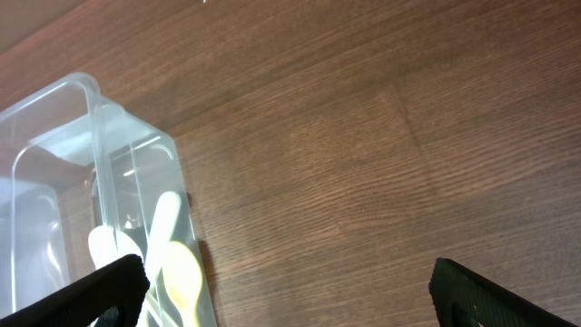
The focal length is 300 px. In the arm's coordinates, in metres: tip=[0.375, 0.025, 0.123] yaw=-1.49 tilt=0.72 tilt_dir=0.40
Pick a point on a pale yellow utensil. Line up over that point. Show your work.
Pale yellow utensil: pixel (180, 266)
Where the gripper would land: (336, 251)
Error right in the image ~ -0.122 m
Error up in the image ~ -0.013 m
Image right, in the arm's axes = (cos(yaw), sin(yaw)) = (cos(-1.49), sin(-1.49)) = (0.081, -0.997)
Image up, in the arm's axes = (-sin(yaw), cos(yaw)) = (0.997, 0.081)
Move = error right * image right + error up * image up = -0.122 * (0.081, -0.997) + (-0.013) * (0.997, 0.081) = (-0.023, 0.121) m
Goal = tip + move = (0.375, 0.025) + (-0.023, 0.121) = (0.352, 0.146) m
Length of the move = sqrt((-0.023)**2 + 0.121**2) = 0.123 m
Lined up before moving (within 0.02 m)? 0.123 >= 0.02, so no
